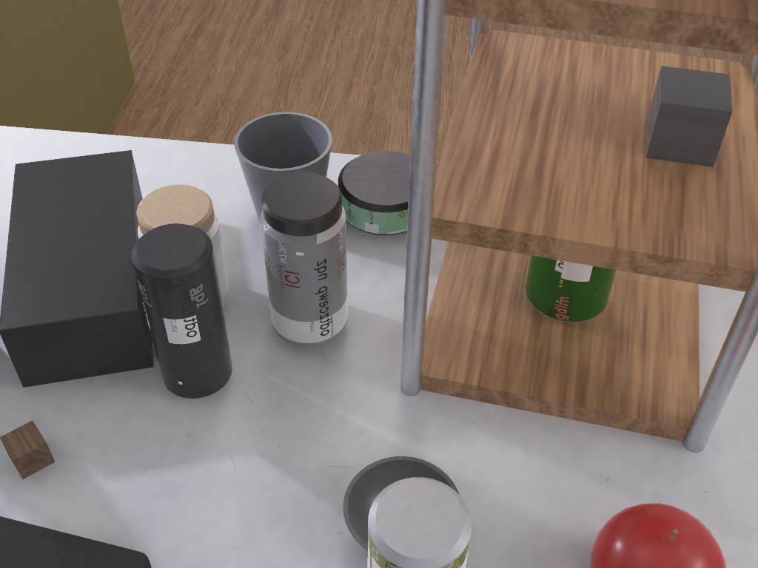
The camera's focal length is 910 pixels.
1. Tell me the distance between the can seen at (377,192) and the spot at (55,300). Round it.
about 28 centimetres
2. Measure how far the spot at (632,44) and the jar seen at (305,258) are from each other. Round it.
about 207 centimetres
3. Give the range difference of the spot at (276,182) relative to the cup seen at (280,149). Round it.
about -17 centimetres
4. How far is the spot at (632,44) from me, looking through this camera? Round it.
about 247 centimetres
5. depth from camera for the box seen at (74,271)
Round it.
about 68 centimetres
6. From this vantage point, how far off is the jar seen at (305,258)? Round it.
about 64 centimetres
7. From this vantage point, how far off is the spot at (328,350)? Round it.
about 71 centimetres
